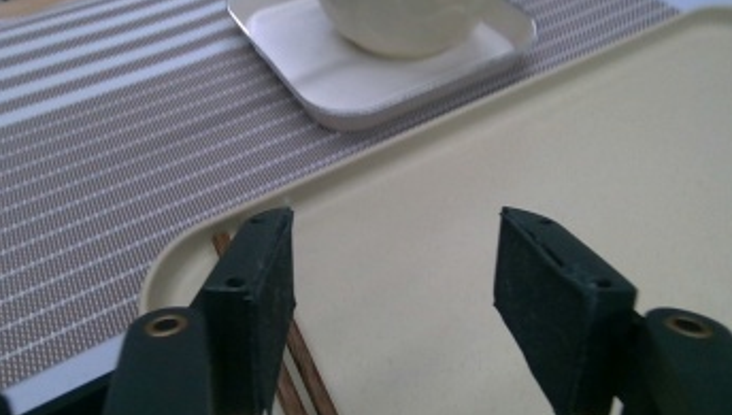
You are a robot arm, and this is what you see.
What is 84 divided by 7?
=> 12
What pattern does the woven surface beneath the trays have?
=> It has greyish and white stripes with a fine woven texture.
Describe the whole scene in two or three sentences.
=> A dark two-jawed gripper is held open over a large cream tray, with slender brown sticks lying near the tray's left end. Beyond it, a smaller pale tray holds a rounded, light-coloured vessel. Both sit on a woven, striped surface.
Which lies at the greater depth: the point at x=156, y=337 or the chopsticks at x=324, y=401?
=> the chopsticks at x=324, y=401
Tell me the distance from the camera to the point at x=443, y=24. Give it in centimetres. Roughly is fine.
=> approximately 24 centimeters
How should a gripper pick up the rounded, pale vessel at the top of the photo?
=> Grip it gently but securely and keep it level, in case it is breakable or holds something.
Roughly how far is the point at x=377, y=186 from the point at x=443, y=24 in the actual scene? Give it in centimetres. Roughly is fine.
=> approximately 9 centimeters
